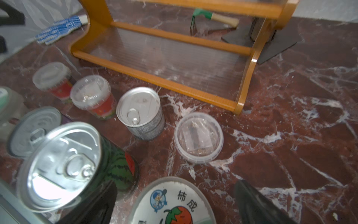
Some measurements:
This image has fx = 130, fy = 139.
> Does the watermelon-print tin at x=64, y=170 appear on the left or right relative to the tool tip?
left
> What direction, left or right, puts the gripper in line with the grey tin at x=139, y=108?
left
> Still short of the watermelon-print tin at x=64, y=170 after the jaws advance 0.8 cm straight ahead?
yes
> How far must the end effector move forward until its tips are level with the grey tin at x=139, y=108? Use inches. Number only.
5.3
